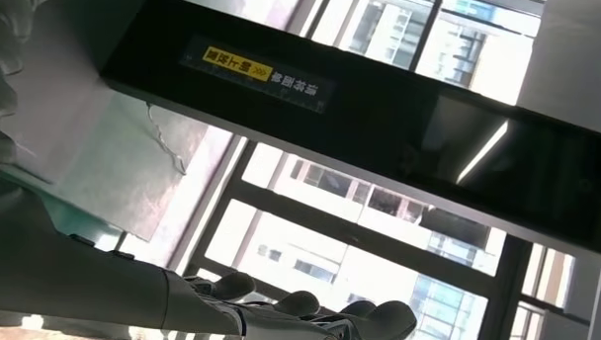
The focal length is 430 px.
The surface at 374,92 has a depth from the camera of 21.3 in.
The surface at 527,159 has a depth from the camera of 19.6 in.
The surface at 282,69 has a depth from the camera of 21.9 in.
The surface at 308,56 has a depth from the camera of 22.2 in.
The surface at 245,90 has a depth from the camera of 21.6 in.
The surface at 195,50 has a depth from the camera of 22.6 in.
